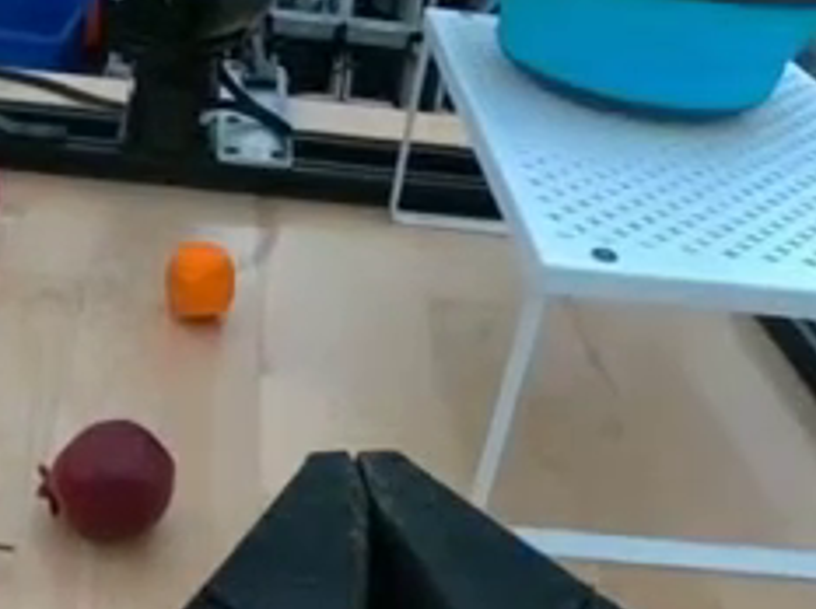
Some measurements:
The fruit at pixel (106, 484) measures 4.3 cm across.
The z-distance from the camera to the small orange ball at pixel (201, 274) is 58.8 cm.
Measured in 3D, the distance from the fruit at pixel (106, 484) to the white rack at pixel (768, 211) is 29.0 cm.
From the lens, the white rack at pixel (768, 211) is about 46.4 cm away.
